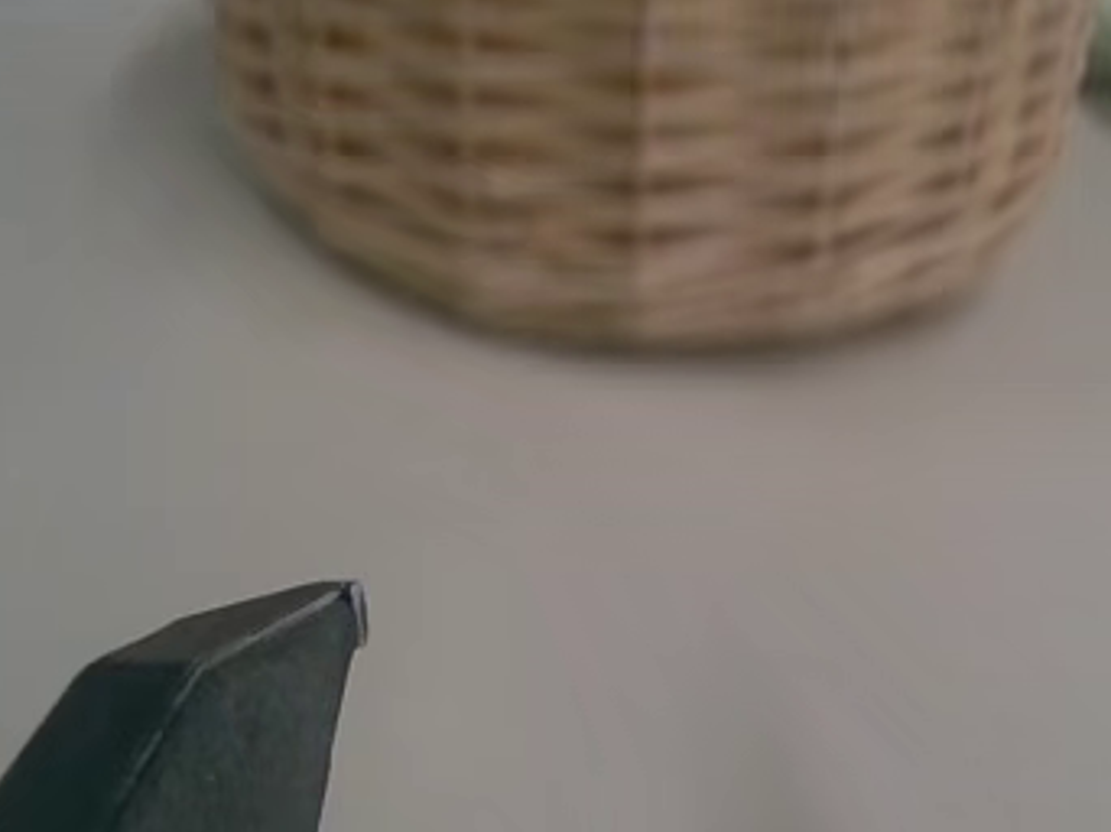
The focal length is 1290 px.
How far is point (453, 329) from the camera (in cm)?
27.4
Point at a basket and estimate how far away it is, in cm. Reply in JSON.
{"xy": [654, 40], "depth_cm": 22.5}
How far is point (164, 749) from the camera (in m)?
0.068
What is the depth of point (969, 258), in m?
0.276
